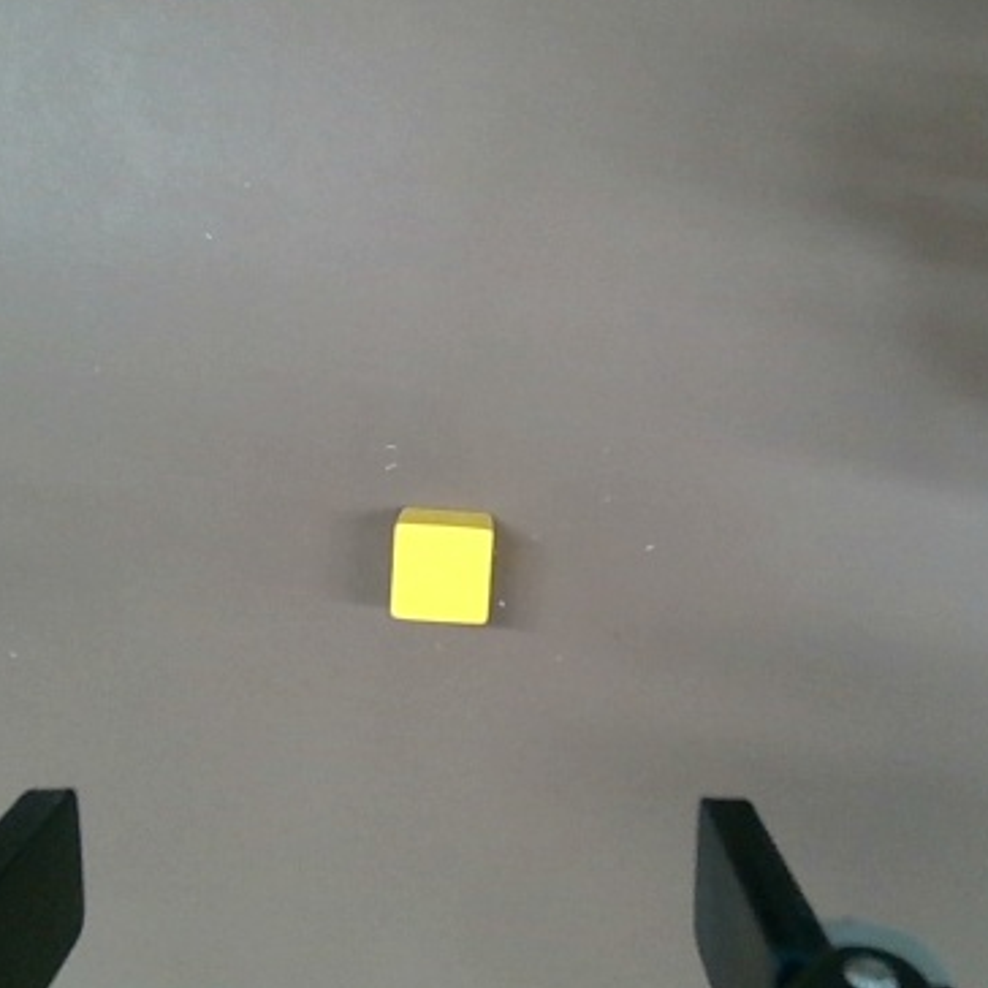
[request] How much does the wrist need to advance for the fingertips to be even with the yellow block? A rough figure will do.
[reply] Roughly 37 cm.
